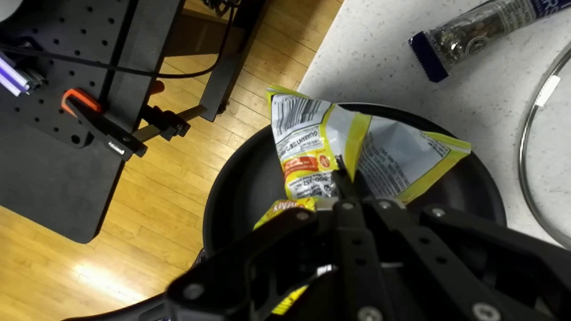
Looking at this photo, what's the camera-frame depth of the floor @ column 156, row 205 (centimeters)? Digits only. 140
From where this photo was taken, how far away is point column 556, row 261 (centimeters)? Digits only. 9
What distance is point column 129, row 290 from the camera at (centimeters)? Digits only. 157
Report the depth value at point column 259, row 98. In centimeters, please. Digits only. 120
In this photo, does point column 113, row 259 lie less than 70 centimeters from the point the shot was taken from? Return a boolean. false
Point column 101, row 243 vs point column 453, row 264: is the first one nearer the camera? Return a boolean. false
